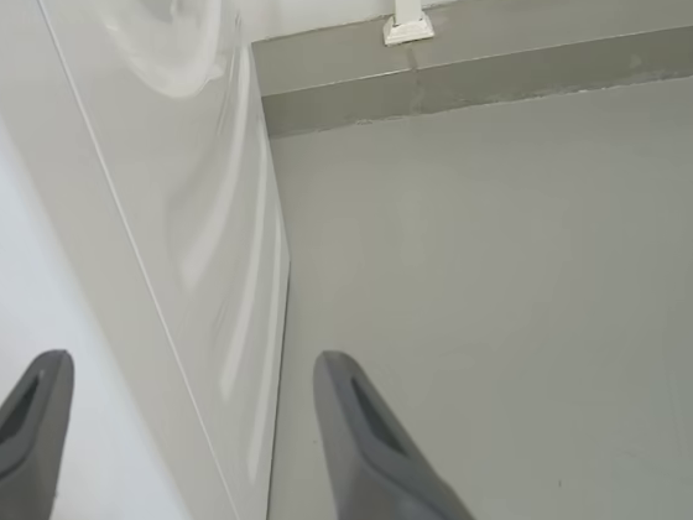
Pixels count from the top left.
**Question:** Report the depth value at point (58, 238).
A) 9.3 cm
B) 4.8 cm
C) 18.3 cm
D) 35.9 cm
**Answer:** C) 18.3 cm

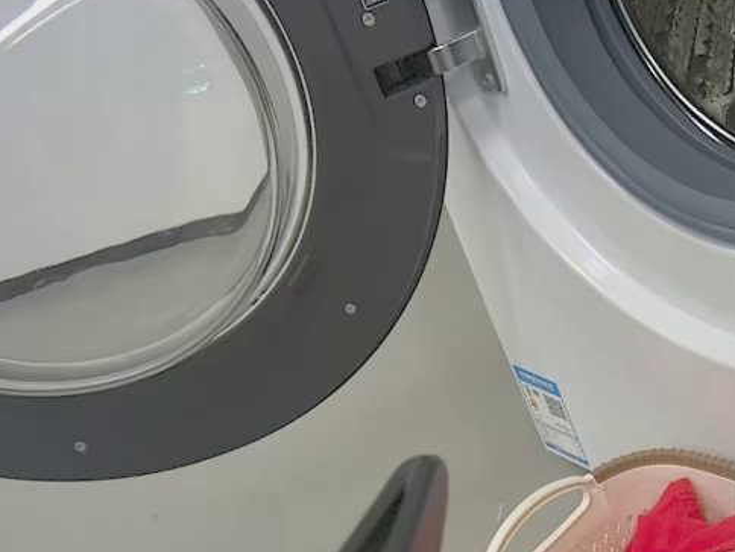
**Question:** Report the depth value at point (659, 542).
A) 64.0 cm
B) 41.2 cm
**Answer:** B) 41.2 cm

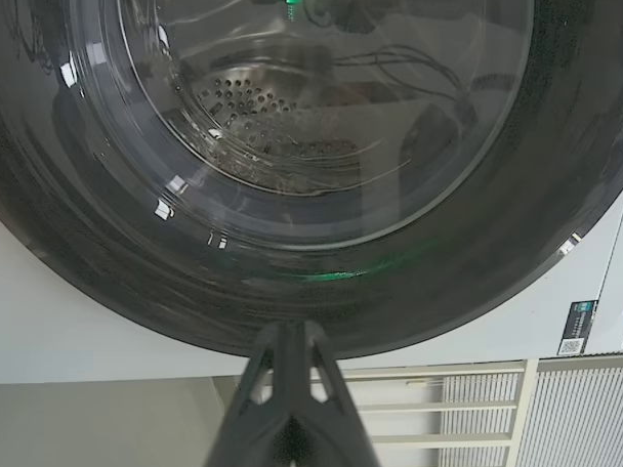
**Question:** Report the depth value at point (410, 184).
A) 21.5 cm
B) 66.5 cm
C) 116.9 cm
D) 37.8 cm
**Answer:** D) 37.8 cm

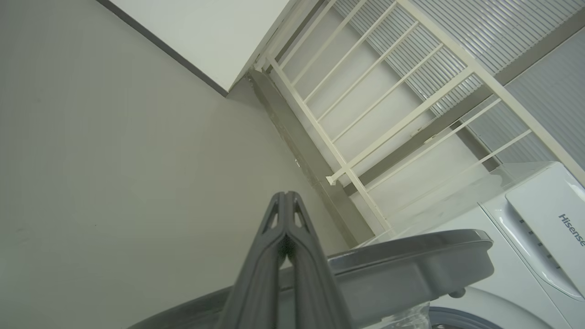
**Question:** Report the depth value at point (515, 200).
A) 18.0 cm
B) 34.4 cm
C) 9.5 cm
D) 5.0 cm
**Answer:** B) 34.4 cm

